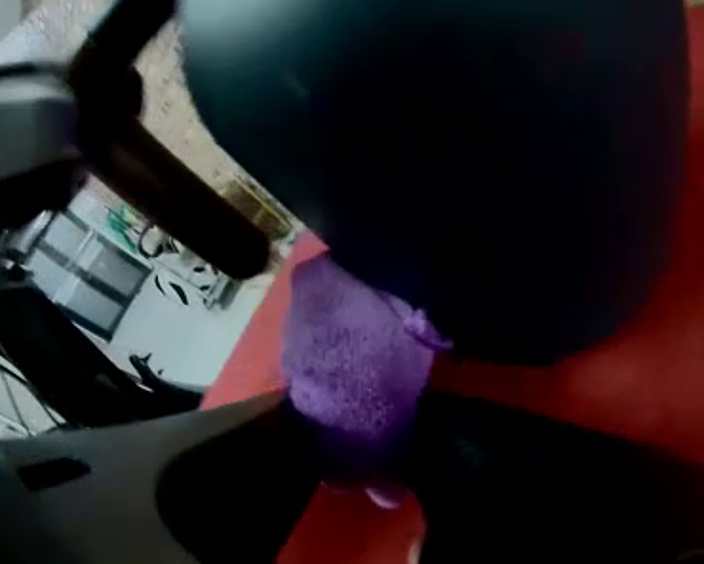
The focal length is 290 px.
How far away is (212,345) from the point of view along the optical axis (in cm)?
157.8

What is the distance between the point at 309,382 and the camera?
0.088m

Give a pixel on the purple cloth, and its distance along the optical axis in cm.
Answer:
(351, 361), 8.6 cm

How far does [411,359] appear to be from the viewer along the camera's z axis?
0.280 ft

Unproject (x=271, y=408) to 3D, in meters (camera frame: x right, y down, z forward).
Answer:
(-0.023, 0.037, 0.080)

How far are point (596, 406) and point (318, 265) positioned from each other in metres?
0.121

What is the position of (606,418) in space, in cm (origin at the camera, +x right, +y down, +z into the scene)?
(9.6, 5.6, 8.4)

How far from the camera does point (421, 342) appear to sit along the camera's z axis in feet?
0.286

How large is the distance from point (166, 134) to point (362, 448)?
1.864 meters

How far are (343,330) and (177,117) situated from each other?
5.292 feet

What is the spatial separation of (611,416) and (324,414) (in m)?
0.107

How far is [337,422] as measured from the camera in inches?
3.33

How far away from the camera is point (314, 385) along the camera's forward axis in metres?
0.087

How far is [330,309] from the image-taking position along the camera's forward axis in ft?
0.306

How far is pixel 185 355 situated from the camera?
1.687 metres
